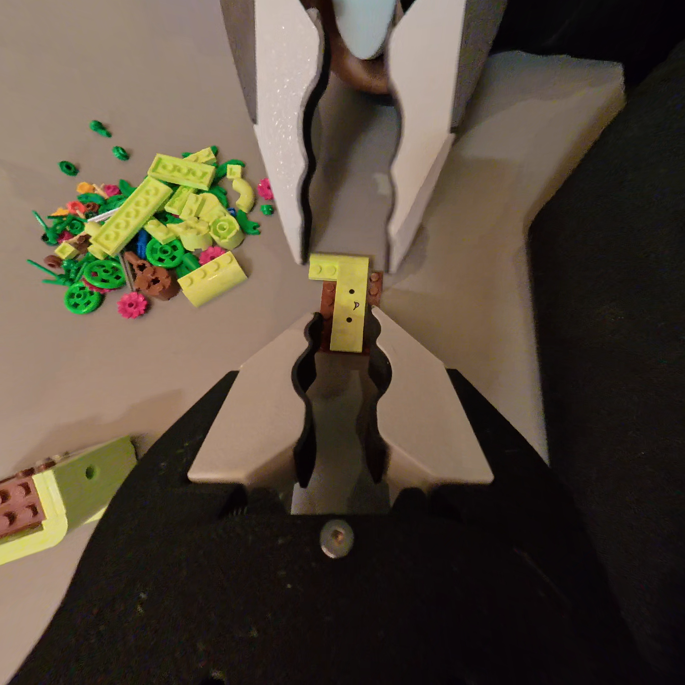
Question: From where the camera stands, is point (x=542, y=233) or point (x=573, y=355) closer?
Answer: I'd say point (x=573, y=355).

Question: Distance of point (x=473, y=292) from the lens?
Answer: 16.3 cm from the camera.

Question: Point (x=665, y=296) is how far from point (x=318, y=363)?
Answer: I'd say 14.6 cm.

Question: distance camera point (x=318, y=363)
Answer: Estimated at 15.4 cm.

Question: If you measured straight from point (x=573, y=355) to point (x=473, y=292) with a ruler, what would you get?
Answer: 5.6 cm

Question: Measure the straight-line distance from point (x=542, y=233) to point (x=490, y=380).
Answer: 8.3 cm or so.

Question: How far off is point (x=457, y=147) from whoever took this picture?
Answer: About 18.3 cm.

Question: camera to point (x=665, y=296) distance pls
Answer: I'd estimate 11.0 cm.

